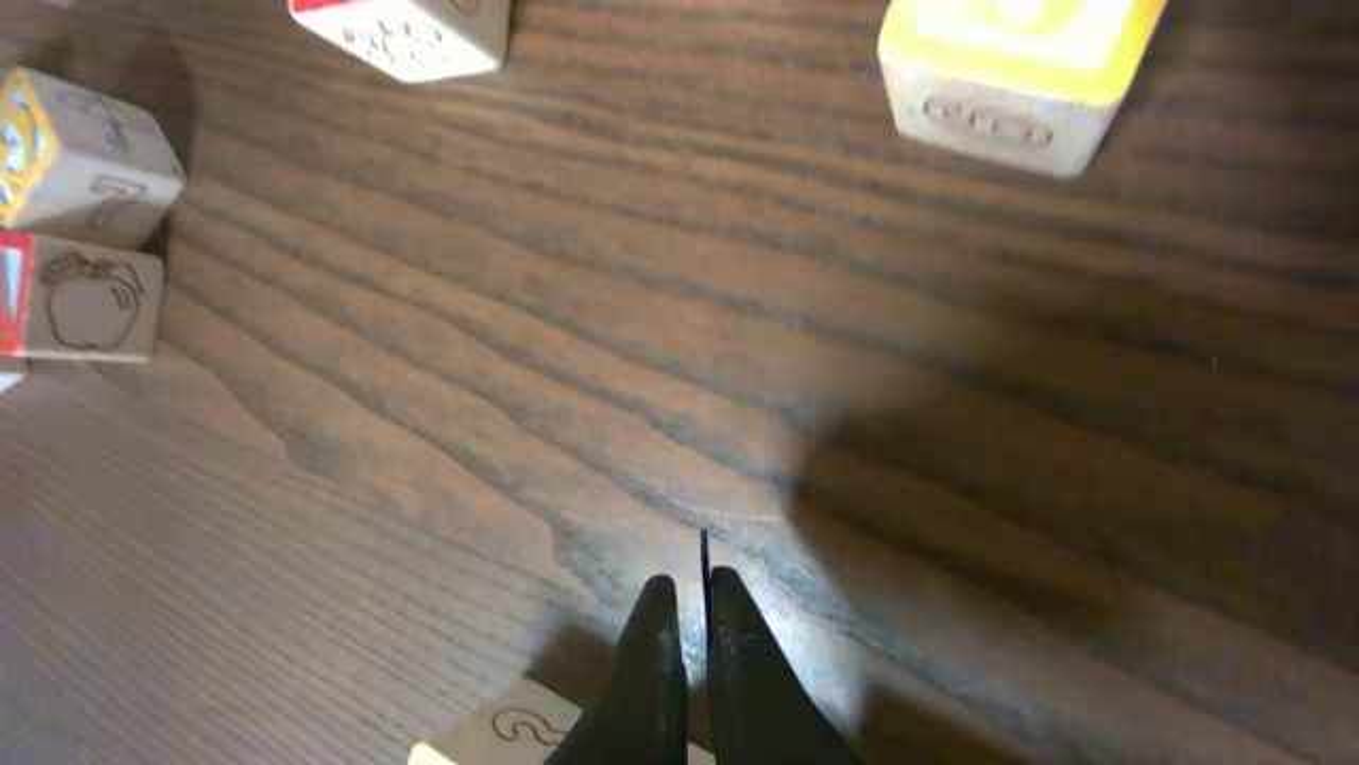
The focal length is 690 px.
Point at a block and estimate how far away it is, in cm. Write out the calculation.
Position in the image: (1007, 71)
Opposite edges: (888, 89), (1126, 89)
Size in the image = 1126 − 888 = 238 px
Physical size ≈ 2.9 cm
Distance from the camera = focal length × physical size ÷ size in the image = 690 × 2.9 ÷ 238 = 8.4 cm
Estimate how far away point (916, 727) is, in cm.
11.2
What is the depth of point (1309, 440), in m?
0.09
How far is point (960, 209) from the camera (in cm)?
11.2
